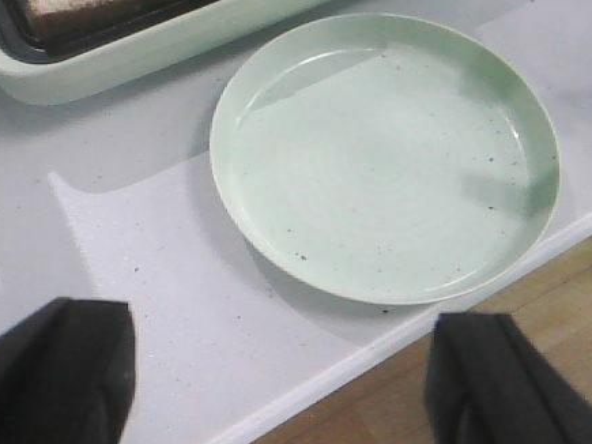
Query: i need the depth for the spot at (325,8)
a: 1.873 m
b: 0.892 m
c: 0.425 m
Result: c
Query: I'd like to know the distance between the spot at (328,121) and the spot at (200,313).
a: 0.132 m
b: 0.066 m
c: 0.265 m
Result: a
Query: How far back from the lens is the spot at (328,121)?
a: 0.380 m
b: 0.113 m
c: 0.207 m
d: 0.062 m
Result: a
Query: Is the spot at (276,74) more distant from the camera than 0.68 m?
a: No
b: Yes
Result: a
